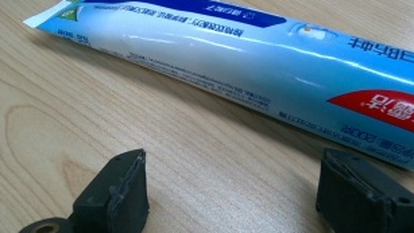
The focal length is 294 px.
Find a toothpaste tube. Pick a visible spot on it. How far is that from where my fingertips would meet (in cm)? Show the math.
Where the fingertips would meet: at (230, 170), depth ≈ 11.2 cm
Toothpaste tube: at (273, 53), depth ≈ 10.4 cm
Forward = object depth - fingertip depth = 10.4 - 11.2 = -0.8 cm
Right of the fingertips ≈ 1.5 cm
Down from the fingertips ≈ -4.2 cm
Straight-line distance = √(forward² + right² + down²) = √((-0.8)² + 1.5² + (-4.2)²) = 4.5 cm
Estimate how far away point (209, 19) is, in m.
0.115
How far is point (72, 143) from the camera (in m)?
0.122
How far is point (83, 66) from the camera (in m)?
0.145
